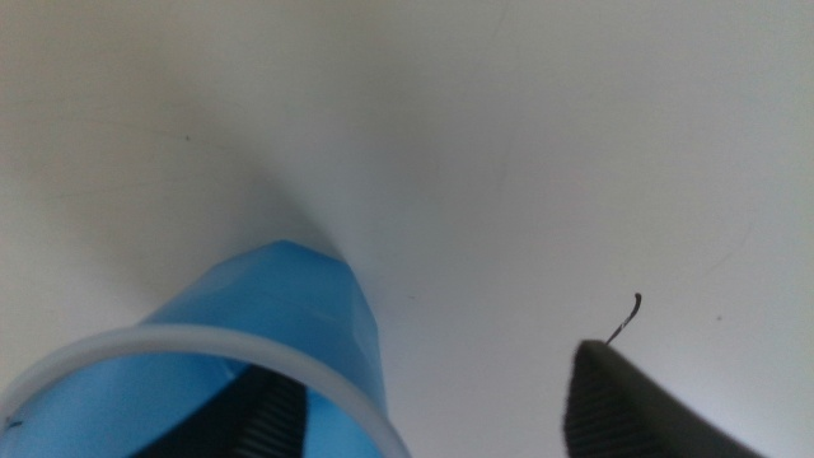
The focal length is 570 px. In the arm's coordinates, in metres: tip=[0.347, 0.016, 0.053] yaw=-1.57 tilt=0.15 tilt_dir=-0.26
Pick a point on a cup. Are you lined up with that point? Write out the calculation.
Cup: at (281, 305)
Where the gripper would land: (422, 320)
Gap right in the picture ≈ -0.033 m
Gap up in the picture ≈ 0.012 m
Picture right, in the arm's axes = (cos(yaw), sin(yaw)) = (cos(-1.57), sin(-1.57)) = (0.001, -1.000)
Picture up, in the arm's axes = (-sin(yaw), cos(yaw)) = (1.000, 0.001)
Move = gap right × picture right + gap up × picture up = -0.033 × (0.001, -1.000) + 0.012 × (1.000, 0.001) = (0.012, 0.033) m
Goal = tip + move = (0.347, 0.016) + (0.012, 0.033) = (0.359, 0.049) m
Length of the move = √(0.012² + 0.033²) = 0.035 m
Lined up (within 0.02 m)? 0.035 ≥ 0.02, so no
